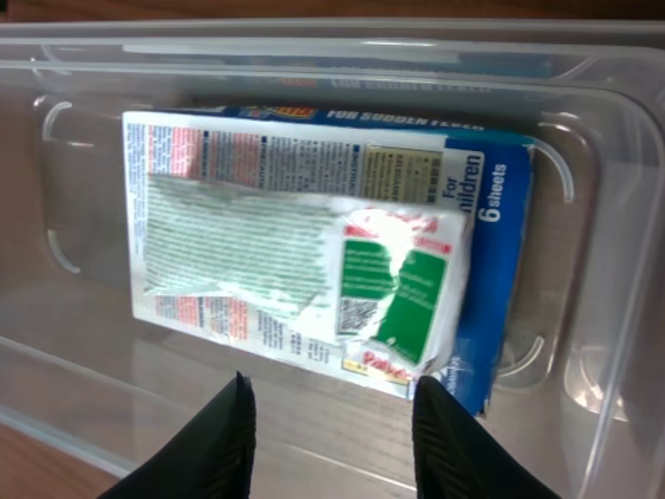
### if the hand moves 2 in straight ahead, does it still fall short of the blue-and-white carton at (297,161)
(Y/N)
Y

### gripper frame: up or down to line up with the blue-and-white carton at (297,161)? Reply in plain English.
In the end effector's frame, pointing straight at the blue-and-white carton at (297,161) requires the gripper to move up.

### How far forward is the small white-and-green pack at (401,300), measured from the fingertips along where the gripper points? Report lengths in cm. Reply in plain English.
Projected onto the approach axis, the distance from the fingertips to the small white-and-green pack at (401,300) comes to 4.6 cm.

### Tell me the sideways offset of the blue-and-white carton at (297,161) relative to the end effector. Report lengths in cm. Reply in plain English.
Laterally, the blue-and-white carton at (297,161) lies away from the gripper tips by 1.4 cm left.

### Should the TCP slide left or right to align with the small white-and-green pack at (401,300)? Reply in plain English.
With respect to the fingers, the small white-and-green pack at (401,300) is located on the right.

